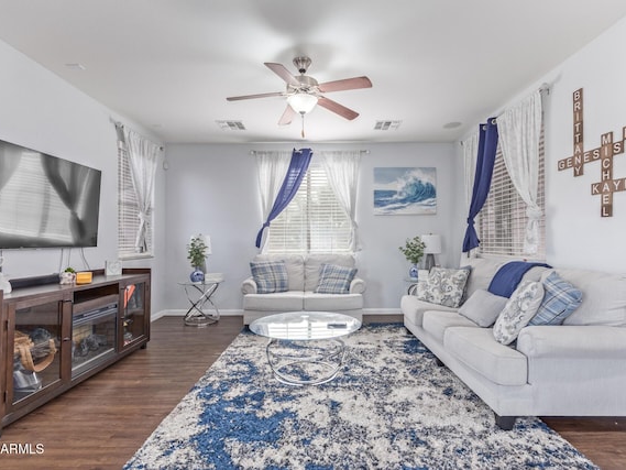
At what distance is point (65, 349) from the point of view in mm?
2777

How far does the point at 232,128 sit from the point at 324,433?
4.03 m

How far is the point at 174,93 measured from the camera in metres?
3.80

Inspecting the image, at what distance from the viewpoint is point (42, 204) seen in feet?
10.2

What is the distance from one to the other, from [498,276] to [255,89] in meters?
3.03

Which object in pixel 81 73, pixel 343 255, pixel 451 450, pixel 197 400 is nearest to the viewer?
pixel 451 450

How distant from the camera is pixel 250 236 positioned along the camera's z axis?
5.74 meters

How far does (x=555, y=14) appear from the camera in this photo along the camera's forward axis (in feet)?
8.07

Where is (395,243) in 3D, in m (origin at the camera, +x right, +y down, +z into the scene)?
(1.31, 0.14, 5.69)

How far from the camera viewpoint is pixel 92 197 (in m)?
3.79

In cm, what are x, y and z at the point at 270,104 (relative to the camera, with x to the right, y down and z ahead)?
(-48, -148, 410)

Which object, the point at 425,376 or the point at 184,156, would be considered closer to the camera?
the point at 425,376

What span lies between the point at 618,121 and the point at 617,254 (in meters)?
0.98

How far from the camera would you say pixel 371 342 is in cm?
407

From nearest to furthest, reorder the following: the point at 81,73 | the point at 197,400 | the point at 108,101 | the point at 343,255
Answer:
1. the point at 197,400
2. the point at 81,73
3. the point at 108,101
4. the point at 343,255

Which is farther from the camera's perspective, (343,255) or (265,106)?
(343,255)

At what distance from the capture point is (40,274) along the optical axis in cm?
321

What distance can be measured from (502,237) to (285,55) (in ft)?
10.5

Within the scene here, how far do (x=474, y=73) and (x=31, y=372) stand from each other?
4.31 m

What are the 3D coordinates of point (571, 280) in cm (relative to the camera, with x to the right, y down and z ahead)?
(196, 34, 271)

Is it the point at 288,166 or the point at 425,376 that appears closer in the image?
the point at 425,376

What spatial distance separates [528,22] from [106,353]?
4367 mm

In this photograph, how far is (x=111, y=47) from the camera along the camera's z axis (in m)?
2.91
